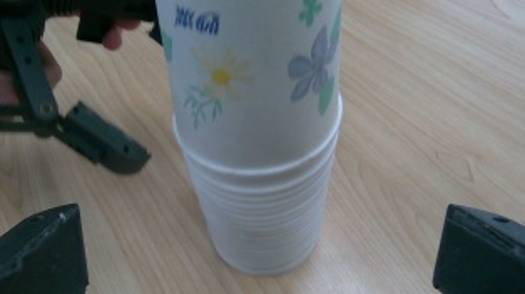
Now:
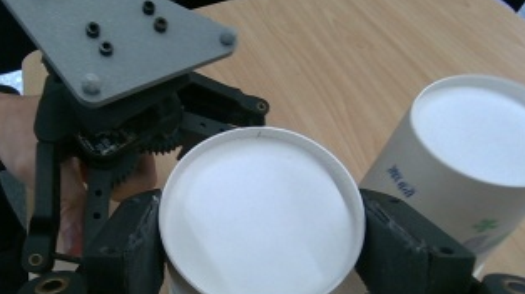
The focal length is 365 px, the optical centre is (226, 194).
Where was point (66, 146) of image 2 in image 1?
moved
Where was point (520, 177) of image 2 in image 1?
out of view
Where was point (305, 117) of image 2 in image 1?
hidden
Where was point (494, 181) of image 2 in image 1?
out of view
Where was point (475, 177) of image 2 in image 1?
out of view
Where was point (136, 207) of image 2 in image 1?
on the gripper
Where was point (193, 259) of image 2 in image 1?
out of view
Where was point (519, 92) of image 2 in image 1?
out of view
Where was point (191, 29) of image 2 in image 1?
out of view
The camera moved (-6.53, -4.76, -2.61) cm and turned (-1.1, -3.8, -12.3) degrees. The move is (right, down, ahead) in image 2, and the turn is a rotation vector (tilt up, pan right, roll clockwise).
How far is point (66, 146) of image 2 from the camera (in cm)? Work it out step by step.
Match in image 1: it moved, so can't triangulate
Depth ≈ 16.2 cm
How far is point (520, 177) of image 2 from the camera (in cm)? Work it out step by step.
Match in image 1: out of view, so can't triangulate
Depth ≈ 11.7 cm
